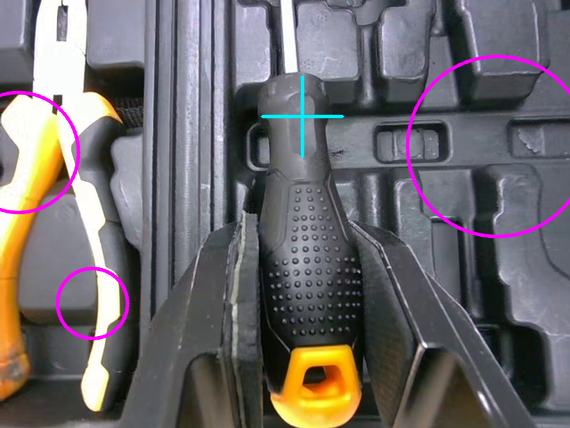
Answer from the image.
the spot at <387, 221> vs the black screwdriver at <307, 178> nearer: black screwdriver at <307, 178>
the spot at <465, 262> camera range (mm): 114
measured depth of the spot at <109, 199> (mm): 108
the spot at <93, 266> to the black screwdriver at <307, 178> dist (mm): 73
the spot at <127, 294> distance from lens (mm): 103
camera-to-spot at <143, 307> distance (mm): 99
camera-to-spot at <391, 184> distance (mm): 115
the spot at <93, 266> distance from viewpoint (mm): 107
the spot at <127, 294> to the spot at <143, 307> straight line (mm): 8
